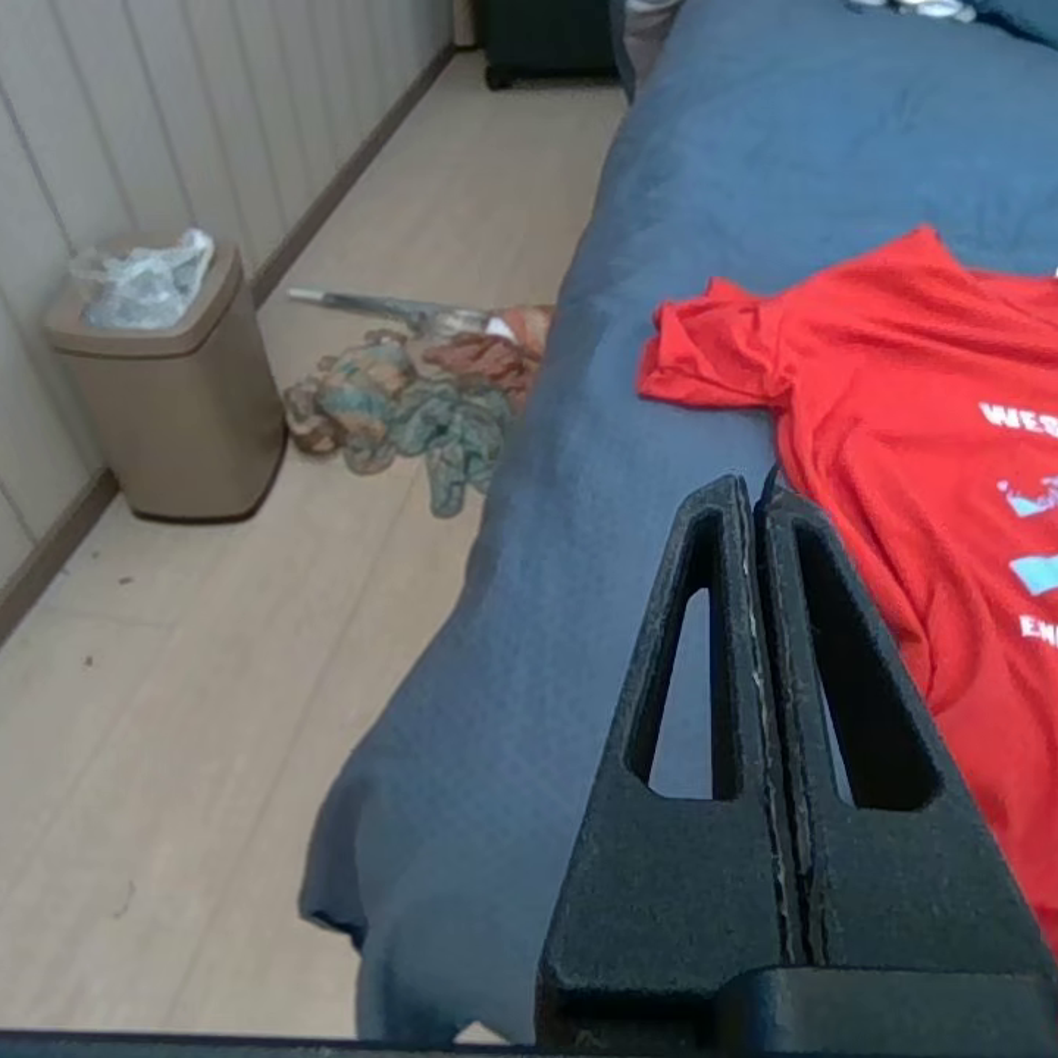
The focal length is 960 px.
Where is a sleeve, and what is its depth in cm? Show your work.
Pixel: (713, 354)
Opposite edges: (648, 343), (778, 343)
Size in pixels = 778 − 648 = 130 px
Physical size ≈ 7.1 cm
Distance = focal length × physical size ÷ size in pixels = 960 × 7.1 ÷ 130 = 52.4 cm
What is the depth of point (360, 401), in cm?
124.4
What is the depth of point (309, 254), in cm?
156.3
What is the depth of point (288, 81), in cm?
143.5
